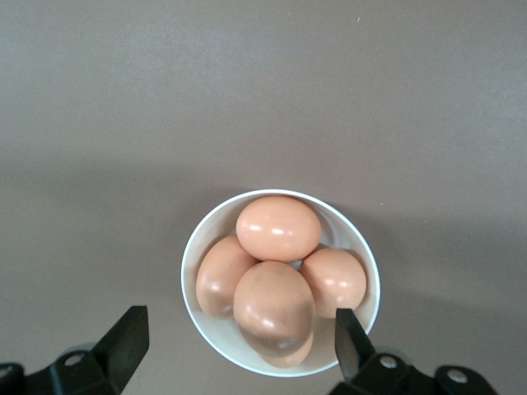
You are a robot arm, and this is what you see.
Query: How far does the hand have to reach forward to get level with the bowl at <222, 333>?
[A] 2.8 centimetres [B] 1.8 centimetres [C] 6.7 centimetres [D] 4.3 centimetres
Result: [D] 4.3 centimetres
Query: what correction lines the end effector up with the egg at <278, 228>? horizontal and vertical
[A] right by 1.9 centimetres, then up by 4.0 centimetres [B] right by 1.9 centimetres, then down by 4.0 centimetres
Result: [A] right by 1.9 centimetres, then up by 4.0 centimetres
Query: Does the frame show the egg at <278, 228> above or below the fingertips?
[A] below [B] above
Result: [B] above
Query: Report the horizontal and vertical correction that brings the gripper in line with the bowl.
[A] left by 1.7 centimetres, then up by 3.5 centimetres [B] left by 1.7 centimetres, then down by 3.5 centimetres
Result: [B] left by 1.7 centimetres, then down by 3.5 centimetres
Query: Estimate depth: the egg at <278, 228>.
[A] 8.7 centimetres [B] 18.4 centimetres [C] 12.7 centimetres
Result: [B] 18.4 centimetres
